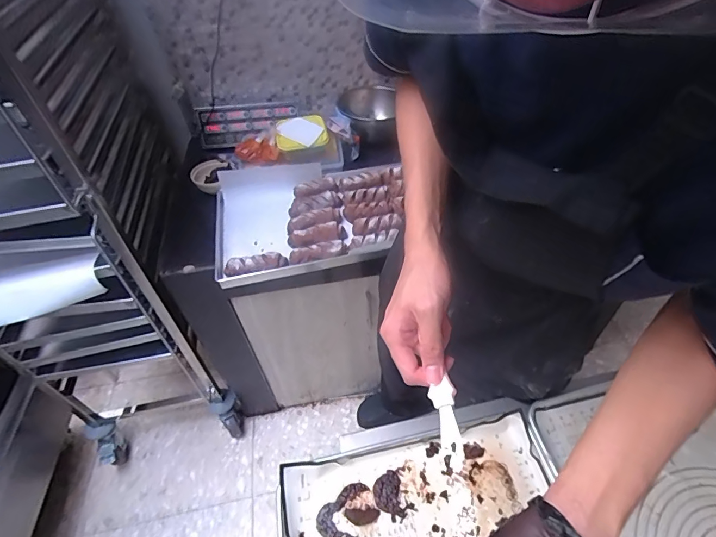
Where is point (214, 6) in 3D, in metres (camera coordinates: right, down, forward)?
(-0.351, -0.654, 1.056)

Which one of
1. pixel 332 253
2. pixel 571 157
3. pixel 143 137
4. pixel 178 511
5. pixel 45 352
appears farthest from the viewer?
pixel 178 511

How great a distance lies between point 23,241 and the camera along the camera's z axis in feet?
2.629

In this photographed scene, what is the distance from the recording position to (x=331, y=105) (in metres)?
1.275

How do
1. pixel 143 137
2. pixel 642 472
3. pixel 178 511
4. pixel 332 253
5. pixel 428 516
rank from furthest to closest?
pixel 178 511
pixel 143 137
pixel 332 253
pixel 428 516
pixel 642 472

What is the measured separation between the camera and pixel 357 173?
1069mm

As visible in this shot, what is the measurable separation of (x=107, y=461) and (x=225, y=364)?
39.4 centimetres

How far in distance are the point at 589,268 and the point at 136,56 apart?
3.939 feet

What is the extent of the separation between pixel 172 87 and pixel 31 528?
1.191 m

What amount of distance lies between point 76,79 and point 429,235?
755mm

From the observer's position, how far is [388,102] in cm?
122.2

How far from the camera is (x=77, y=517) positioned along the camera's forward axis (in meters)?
1.195

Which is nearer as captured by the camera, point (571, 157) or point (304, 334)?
point (571, 157)

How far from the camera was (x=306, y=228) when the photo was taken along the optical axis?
0.935 meters

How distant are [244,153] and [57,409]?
2.867 feet

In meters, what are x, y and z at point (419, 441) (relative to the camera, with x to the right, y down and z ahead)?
(0.100, 0.272, 0.630)

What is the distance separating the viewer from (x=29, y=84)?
0.663 meters

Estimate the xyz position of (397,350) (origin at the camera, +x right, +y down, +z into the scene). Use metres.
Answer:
(0.041, 0.081, 0.395)

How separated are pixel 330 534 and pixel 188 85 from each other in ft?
3.784

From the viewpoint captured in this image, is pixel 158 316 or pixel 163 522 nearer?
pixel 158 316

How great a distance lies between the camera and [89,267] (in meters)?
0.856

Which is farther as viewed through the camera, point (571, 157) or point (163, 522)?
point (163, 522)

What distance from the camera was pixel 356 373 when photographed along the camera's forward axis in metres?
1.371
